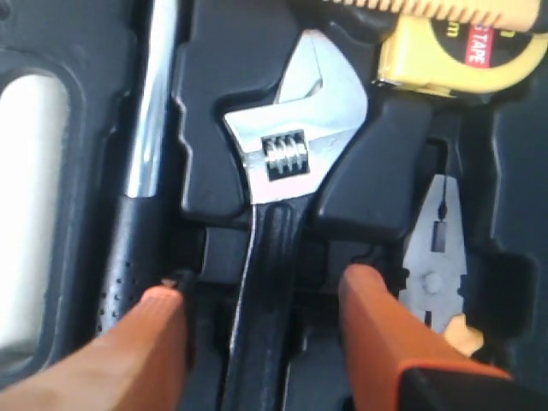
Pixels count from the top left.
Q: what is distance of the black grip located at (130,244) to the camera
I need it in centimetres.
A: 11.1
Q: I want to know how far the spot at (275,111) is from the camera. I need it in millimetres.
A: 115
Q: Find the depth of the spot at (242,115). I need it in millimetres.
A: 114
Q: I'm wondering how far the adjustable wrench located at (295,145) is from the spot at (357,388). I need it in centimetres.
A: 6.3
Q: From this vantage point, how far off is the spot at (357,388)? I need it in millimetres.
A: 102
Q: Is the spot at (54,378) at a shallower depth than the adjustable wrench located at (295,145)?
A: yep
